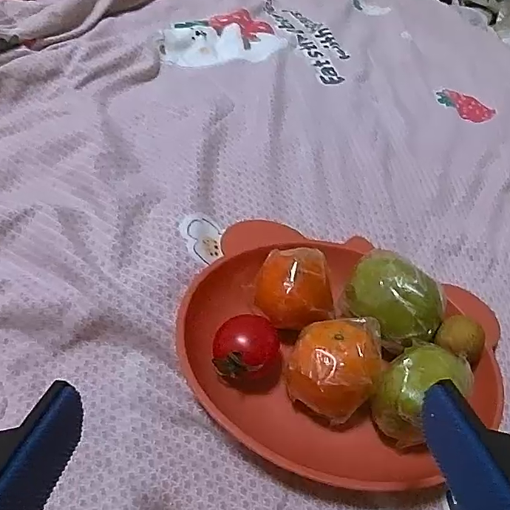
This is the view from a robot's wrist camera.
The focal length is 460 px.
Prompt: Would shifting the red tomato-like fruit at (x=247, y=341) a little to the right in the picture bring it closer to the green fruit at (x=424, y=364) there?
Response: Yes

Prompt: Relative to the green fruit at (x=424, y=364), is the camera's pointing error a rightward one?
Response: No

